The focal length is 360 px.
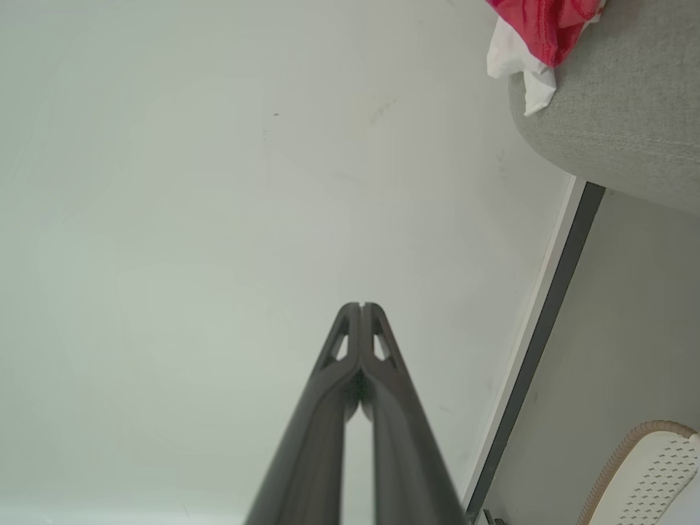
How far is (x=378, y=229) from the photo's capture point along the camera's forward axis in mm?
653

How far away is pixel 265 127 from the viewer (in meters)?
0.59

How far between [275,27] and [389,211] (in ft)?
1.06

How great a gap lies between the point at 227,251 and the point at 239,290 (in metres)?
0.08

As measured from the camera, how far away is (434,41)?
0.55 meters

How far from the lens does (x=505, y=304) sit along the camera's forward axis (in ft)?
2.36

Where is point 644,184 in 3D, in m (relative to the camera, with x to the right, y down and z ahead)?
(0.200, -0.054, 0.232)

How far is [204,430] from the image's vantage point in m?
0.83

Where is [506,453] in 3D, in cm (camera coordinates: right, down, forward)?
(40.8, 50.1, 86.9)

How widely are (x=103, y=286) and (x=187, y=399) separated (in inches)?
11.93

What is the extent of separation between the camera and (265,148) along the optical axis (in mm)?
597

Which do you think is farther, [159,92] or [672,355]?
[159,92]

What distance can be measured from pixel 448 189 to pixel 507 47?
33.4 centimetres

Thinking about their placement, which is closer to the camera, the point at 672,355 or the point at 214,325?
the point at 672,355

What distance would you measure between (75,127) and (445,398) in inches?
34.56

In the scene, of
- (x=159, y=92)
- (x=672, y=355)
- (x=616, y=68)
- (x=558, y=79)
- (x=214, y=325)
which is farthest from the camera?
(x=214, y=325)

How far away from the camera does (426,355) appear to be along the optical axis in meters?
0.76

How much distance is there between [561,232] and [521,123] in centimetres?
38.9

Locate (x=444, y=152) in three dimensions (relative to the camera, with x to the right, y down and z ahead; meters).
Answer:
(0.157, -0.185, 0.605)

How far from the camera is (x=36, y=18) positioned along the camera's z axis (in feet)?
1.70

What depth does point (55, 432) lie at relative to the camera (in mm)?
814

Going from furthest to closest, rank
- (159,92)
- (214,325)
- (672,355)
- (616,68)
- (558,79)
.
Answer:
(214,325), (159,92), (672,355), (558,79), (616,68)

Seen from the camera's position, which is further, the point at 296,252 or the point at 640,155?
the point at 296,252
